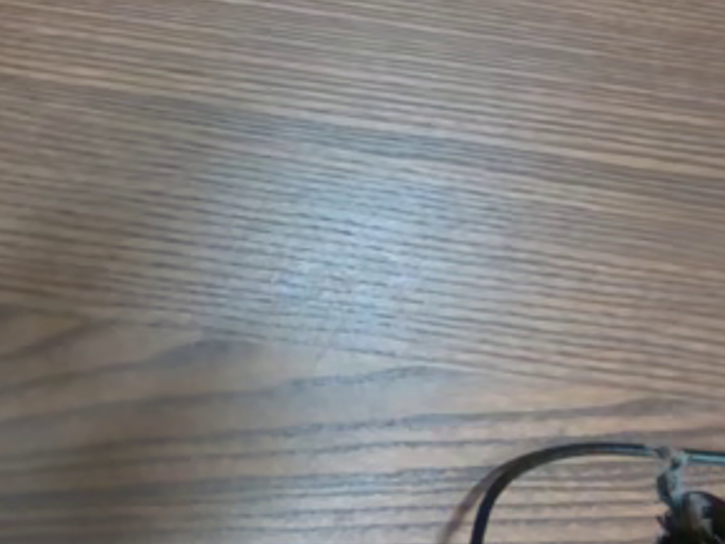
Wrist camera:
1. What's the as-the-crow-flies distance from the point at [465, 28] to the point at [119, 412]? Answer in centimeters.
Looks like 20.8 cm.
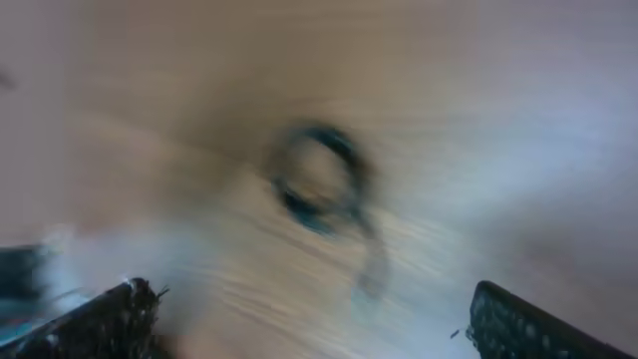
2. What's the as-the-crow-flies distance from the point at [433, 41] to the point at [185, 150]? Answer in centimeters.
Looks like 43.4 cm.
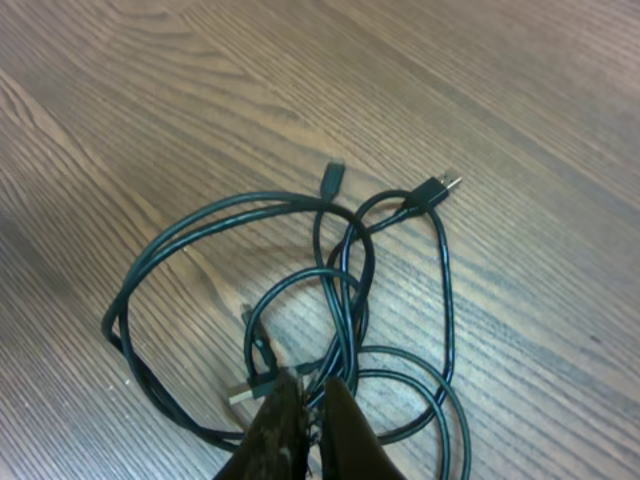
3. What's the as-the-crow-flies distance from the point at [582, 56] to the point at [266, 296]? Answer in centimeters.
Looks like 29.0 cm.
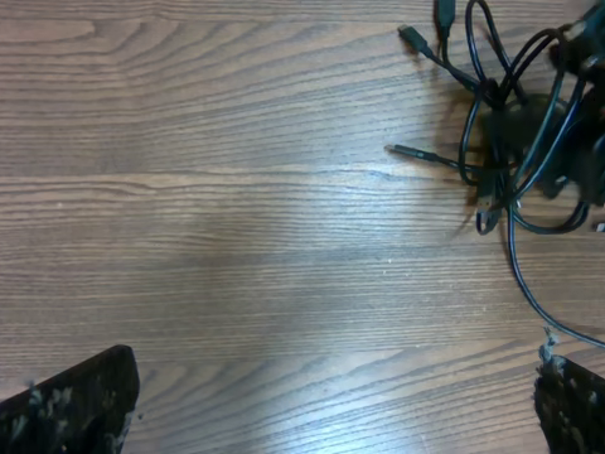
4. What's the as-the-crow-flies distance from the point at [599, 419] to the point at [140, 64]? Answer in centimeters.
Looks like 37.1 cm.
